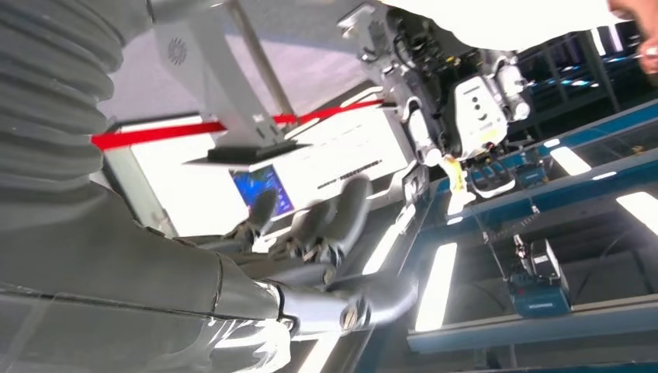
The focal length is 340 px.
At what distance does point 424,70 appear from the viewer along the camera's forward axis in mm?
1760

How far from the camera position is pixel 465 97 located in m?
1.675

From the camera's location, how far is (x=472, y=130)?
169.8cm

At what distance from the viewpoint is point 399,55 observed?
1.730 m

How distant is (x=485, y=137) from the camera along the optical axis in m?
1.708

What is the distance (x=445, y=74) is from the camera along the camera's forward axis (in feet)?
5.783
